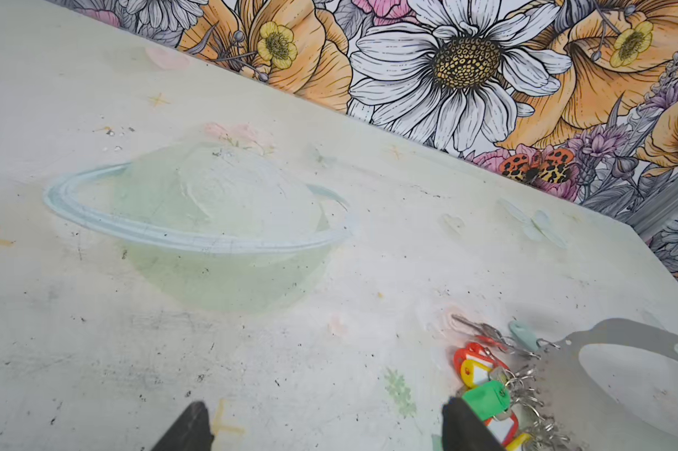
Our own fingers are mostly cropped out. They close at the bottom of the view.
Question: how far sideways is the green-tagged key @ (x=487, y=398) from the tool tip
Measure in cm. No need to be exact. Spell it out.
Answer: right by thirteen centimetres

Question: How far forward is the green-tagged key @ (x=487, y=398), measured from the fingertips along where the gripper points (cm)? No need to be exact. Spell it out.
Answer: fourteen centimetres

